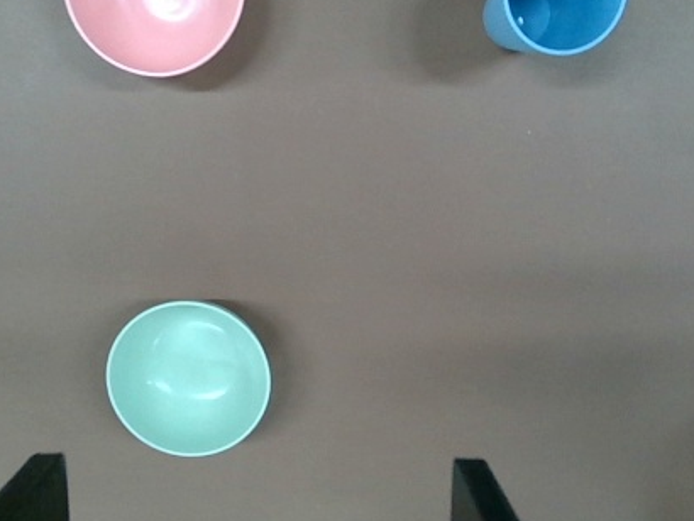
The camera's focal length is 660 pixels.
**Question:** Roughly how far is the green bowl at [188, 378] from the surface at [684, 313] in the actual scene, in cm?
**Answer:** Best guess: 44.4 cm.

**Question:** Looking at this photo, what's the depth of the green bowl at [188, 378], in cm?
**Answer:** Maybe 57.9 cm.

**Question:** please estimate depth for the surface at [153, 29]
I need it in cm.
**Answer:** The surface at [153, 29] sits about 51.5 cm away.

**Question:** How far does the surface at [578, 313] lie from the point of view of this shot, in cm?
**Answer:** It's about 59.4 cm away.

**Question:** Please tell me the depth of the surface at [119, 176] as seen from the camera. I need it in cm.
**Answer:** About 54.9 cm.

**Question:** Depth of the surface at [308, 181] from the viewer, in cm?
**Answer:** Somewhere near 55.8 cm.

**Question:** Quick sanity check: the surface at [684, 313] more than 80 cm out from the camera?
**Answer:** no

